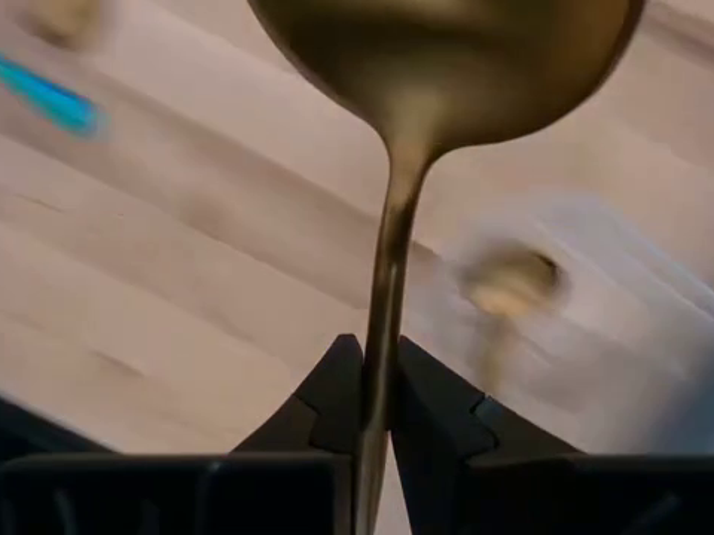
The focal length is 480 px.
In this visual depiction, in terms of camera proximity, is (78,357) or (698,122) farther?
(78,357)

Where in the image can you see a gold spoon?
(441, 45)

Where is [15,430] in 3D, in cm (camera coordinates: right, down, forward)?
(-20.8, 9.9, 28.1)

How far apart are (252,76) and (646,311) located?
0.226 meters

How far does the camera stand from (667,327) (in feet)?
0.808

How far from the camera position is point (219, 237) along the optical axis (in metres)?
0.249

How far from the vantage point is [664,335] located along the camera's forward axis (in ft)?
0.811

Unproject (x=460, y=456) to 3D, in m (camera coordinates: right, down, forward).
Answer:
(0.014, 0.025, 0.064)

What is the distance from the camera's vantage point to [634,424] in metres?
0.259

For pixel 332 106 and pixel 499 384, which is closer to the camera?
pixel 332 106

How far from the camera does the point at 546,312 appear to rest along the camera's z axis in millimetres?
248

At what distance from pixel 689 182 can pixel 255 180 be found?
0.678 ft

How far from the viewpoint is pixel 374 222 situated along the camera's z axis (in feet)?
0.798

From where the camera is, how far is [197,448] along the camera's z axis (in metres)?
0.278

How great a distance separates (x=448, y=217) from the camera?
0.788 feet

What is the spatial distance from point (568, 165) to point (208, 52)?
0.180m

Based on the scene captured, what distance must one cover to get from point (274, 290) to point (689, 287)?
20.6 centimetres

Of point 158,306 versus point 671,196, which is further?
point 158,306
